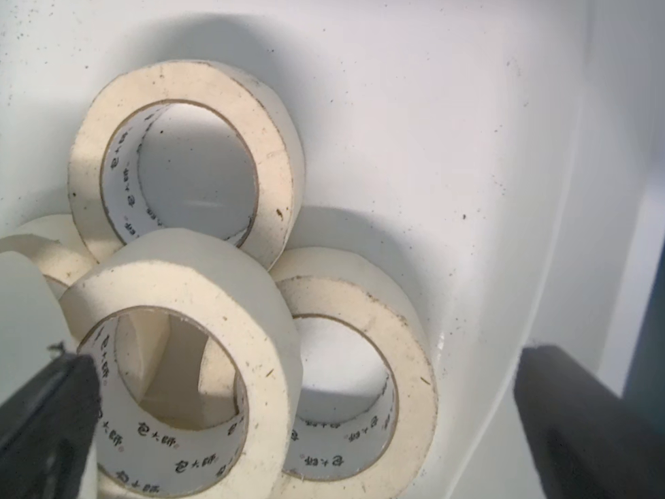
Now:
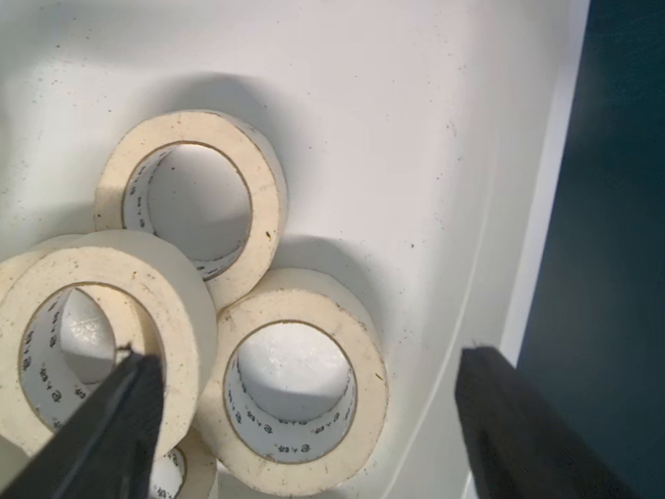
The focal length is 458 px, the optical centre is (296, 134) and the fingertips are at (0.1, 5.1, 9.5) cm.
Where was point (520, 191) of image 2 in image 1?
[626, 142]
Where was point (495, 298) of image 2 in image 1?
[590, 289]
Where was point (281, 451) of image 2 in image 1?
[308, 464]
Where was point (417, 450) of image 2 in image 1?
[478, 462]
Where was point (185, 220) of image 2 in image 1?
[184, 194]
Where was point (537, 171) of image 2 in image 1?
[655, 118]
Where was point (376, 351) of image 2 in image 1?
[420, 350]
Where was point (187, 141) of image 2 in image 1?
[173, 99]
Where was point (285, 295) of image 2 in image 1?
[303, 284]
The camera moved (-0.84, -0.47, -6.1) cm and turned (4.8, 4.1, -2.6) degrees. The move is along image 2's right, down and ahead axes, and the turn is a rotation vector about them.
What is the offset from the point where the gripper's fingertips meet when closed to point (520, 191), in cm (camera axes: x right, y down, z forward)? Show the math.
Match in image 1: (626, 142)
Lens distortion: small
Corrected for the turn = (626, 142) rotated by (-4.8, -4.1, 2.6) degrees = (579, 193)
Shift in x = 579 - 520 = 59 px
Pixels from centre = 579 - 296 = 283 px
Depth = (focal length * move right - pixels from centre * move ahead) / shift = (458 * (-0.84) - 283 * (-6.1)) / 59 = (-384.72 - (-1726.3)) / 59 = 1341.58 / 59 = 22.7 cm
Right of the camera = (x - centre x) * depth / focal length = (520 - 296) * 22.7 / 458 = 11.1 cm
Down from the camera = (y - centre y) * depth / focal length = (191 - 134) * 22.7 / 458 = 2.8 cm
From the fingertips = (right, down, depth) - fingertips = (11.1, 2.8, 22.7) - (0.1, 5.1, 9.5) = (11.0, -2.3, 13.2) cm
If I closed now, would that point be between the fingertips? no
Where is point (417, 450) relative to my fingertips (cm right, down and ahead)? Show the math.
Match in image 1: (478, 462)
Lens distortion: small
Corrected for the turn = (478, 462) rotated by (-4.8, -4.1, 2.6) degrees = (435, 522)
Shift in y = 522 - 450 = 72 px
Pixels from centre = 522 - 134 = 388 px
Depth = (focal length * move down - pixels from centre * move ahead) / shift = (458 * (-0.47) - 388 * (-6.1)) / 72 = (-215.26 - (-2366.8)) / 72 = 2151.54 / 72 = 29.9 cm
Right of the camera ~ 8.0 cm
Down from the camera ~ 19.2 cm
From the fingertips = (right, down, depth) - fingertips = (8.0, 19.2, 29.9) - (0.1, 5.1, 9.5) = (7.9, 14.1, 20.4) cm
If I closed now, would that point be between the fingertips? no
